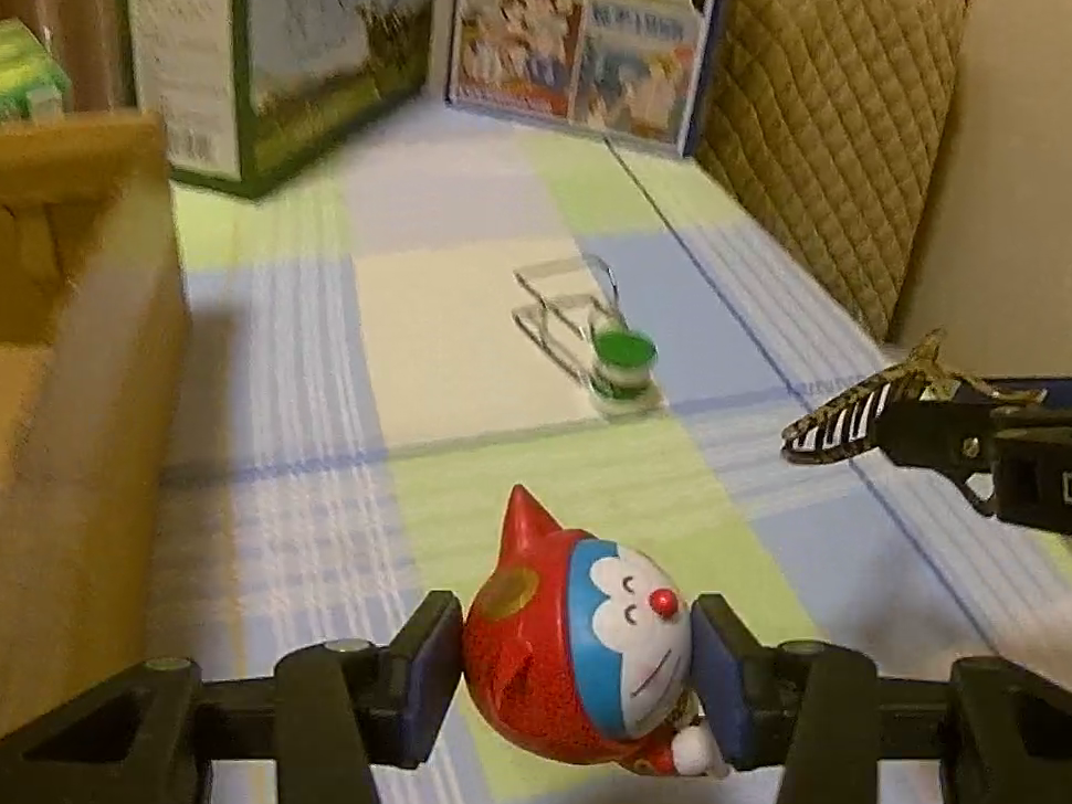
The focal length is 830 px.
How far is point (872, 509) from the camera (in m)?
0.383
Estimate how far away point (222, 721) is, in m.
0.091
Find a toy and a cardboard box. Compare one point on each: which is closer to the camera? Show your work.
Toy: pixel (579, 636), depth ≈ 13.3 cm
Cardboard box: pixel (272, 13), depth ≈ 46.4 cm
Depths: 13.3 < 46.4
Closer: toy
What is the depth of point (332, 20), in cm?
53.2
